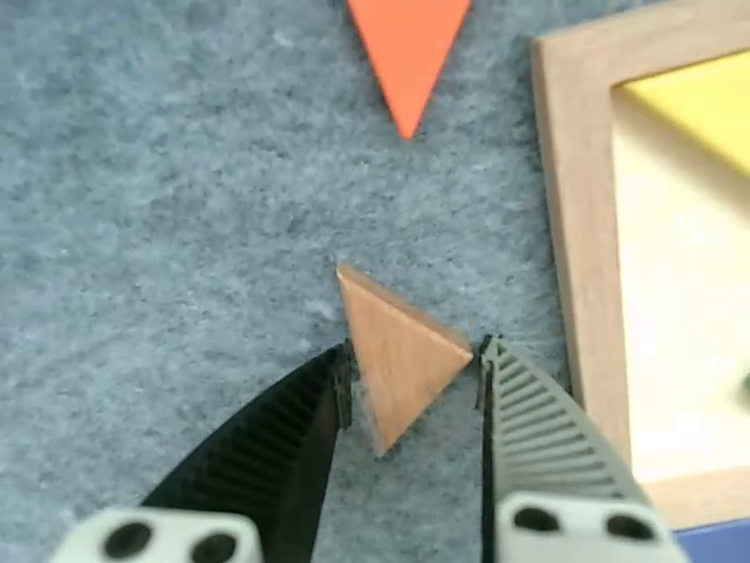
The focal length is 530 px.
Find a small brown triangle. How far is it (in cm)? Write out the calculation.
Pixel: (410, 357)
Edges: (357, 360), (459, 336)
Size in pixels = sqrt((459 - 357)^2 + (360 - 336)^2) = 105 px
Actual size: about 2.3 cm
Depth = focal length * actual size / size in pixels = 530 * 2.3 / 105 = 11.6 cm
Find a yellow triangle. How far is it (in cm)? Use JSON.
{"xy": [701, 99], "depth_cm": 8.7}
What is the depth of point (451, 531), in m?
0.149
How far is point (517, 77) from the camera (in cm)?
9.5
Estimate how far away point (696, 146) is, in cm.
9.3
